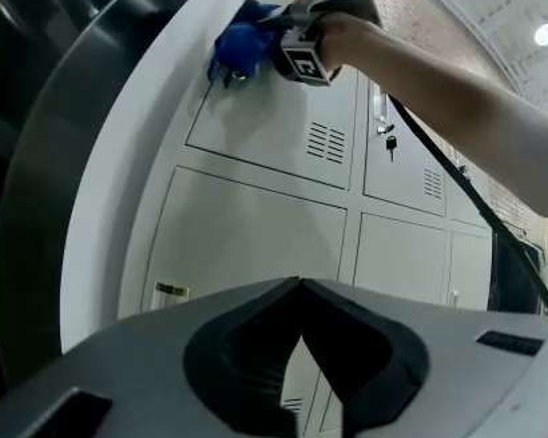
Prompt: Work out how far pixel [280, 95] is from the camera's viewpoint.
[A] 3 in [B] 11 in [C] 5 in
Response: [B] 11 in

Prompt: Tell me how much more distant pixel [461, 30] is than pixel [145, 60].
[A] 48 in [B] 69 in [C] 98 in
Response: [A] 48 in

Prompt: how far away is pixel [293, 50] from the camera in this shot
[A] 14 in [B] 26 in [C] 7 in
Response: [C] 7 in

Prompt: Pixel [400, 170] vs pixel [247, 100]: how much deeper into the scene is the first?
[A] 4 in [B] 3 in
Response: [B] 3 in

Prompt: From where this photo was taken, how far away is pixel [290, 124]?
[A] 11 in [B] 5 in
Response: [A] 11 in

Prompt: What's the as-the-crow-flies distance from pixel [145, 60] to pixel [400, 170]?
[A] 25 in [B] 17 in
Response: [B] 17 in

Prompt: Distance from pixel [461, 30] to pixel [247, 100]?
[A] 346 in [B] 34 in [C] 73 in [D] 159 in
Response: [D] 159 in

